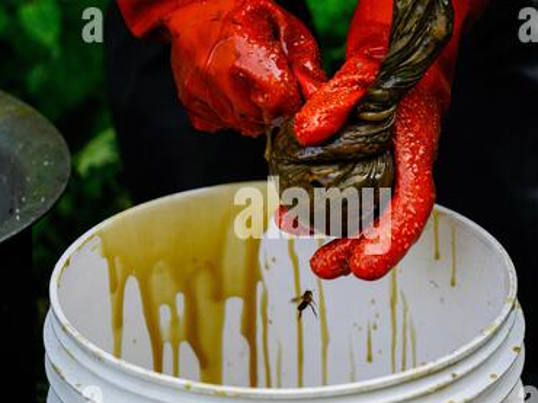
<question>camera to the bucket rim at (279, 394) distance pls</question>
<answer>I'd estimate 97.4 cm.</answer>
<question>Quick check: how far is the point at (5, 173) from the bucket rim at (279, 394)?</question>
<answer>Roughly 37.3 cm.</answer>
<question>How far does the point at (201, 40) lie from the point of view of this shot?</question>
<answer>Around 113.6 cm.</answer>
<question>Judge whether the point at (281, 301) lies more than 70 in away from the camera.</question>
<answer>Nope.</answer>
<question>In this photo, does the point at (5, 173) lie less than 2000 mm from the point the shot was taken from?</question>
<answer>Yep.</answer>
